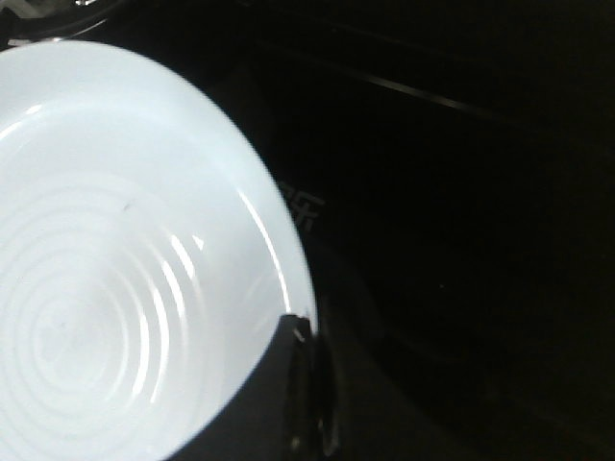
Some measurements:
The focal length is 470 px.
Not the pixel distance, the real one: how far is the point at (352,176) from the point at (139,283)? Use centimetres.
about 9.9 centimeters
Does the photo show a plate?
yes
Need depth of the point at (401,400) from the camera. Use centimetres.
about 7.5 centimeters
